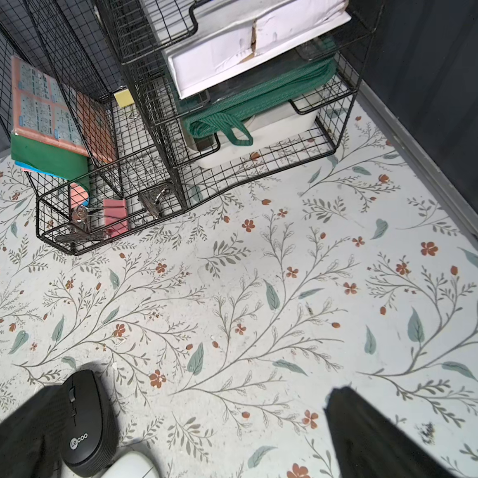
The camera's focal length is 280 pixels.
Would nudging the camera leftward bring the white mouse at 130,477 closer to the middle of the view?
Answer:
Yes.
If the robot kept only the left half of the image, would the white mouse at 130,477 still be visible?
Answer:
Yes.
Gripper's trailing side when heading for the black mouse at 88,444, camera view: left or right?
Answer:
Right.
